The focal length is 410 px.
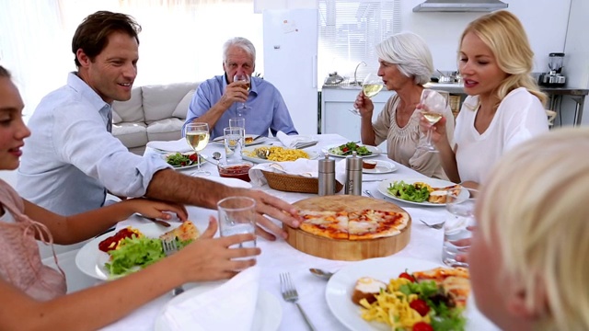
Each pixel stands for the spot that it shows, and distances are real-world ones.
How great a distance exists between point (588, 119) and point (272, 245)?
5.28 metres

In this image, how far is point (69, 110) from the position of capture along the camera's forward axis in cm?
138

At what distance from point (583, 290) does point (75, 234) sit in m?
1.33

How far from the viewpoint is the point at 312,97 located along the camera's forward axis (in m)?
5.41

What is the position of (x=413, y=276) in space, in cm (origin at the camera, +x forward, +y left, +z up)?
(89, -26, -24)

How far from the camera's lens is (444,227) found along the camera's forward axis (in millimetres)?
1053

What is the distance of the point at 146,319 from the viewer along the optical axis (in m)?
0.81

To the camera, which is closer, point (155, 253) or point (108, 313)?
point (108, 313)

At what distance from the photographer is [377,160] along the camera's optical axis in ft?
6.84

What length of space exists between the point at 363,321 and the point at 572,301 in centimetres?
44

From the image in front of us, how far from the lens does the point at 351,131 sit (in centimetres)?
550

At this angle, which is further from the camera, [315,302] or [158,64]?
[158,64]

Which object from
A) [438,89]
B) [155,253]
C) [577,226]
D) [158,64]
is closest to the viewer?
[577,226]

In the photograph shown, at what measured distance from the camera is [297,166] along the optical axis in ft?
5.35

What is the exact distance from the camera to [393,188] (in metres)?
1.53

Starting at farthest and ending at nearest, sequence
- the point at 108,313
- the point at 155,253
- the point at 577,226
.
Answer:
the point at 155,253, the point at 108,313, the point at 577,226

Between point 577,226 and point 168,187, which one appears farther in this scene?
point 168,187

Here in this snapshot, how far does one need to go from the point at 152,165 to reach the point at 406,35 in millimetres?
1834

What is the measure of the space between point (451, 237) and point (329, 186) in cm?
49

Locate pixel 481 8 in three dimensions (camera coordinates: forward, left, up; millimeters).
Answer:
(5395, -2487, 2084)

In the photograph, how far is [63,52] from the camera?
5.59m

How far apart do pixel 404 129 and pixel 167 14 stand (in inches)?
190

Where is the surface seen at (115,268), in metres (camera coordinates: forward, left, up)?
(0.94, 0.42, -0.24)
